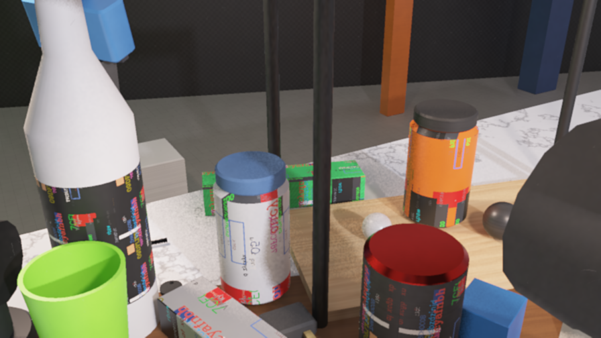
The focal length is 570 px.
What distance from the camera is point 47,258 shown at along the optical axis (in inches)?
15.64

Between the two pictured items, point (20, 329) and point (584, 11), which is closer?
point (20, 329)

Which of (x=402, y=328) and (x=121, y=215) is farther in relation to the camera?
(x=121, y=215)

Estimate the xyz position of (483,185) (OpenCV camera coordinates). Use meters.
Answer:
(0.226, 0.020, 0.699)

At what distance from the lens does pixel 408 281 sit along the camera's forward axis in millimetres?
371

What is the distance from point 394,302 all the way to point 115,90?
0.247 metres

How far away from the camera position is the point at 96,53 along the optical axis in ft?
2.087

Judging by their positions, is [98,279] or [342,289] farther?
[342,289]

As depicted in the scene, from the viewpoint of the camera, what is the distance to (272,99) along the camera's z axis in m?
0.577

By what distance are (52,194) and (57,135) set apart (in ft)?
0.158

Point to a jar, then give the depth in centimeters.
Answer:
(253, 227), 47.0 centimeters

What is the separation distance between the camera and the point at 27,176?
8.125ft

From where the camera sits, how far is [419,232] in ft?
1.372

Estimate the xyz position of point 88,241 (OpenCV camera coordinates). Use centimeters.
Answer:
(-15.4, 5.2, 41.0)

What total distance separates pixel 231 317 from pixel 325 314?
0.276ft

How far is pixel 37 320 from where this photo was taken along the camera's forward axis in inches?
14.34

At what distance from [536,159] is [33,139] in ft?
2.147

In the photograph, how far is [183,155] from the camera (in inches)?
105.05

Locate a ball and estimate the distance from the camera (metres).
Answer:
(374, 223), 0.569 metres
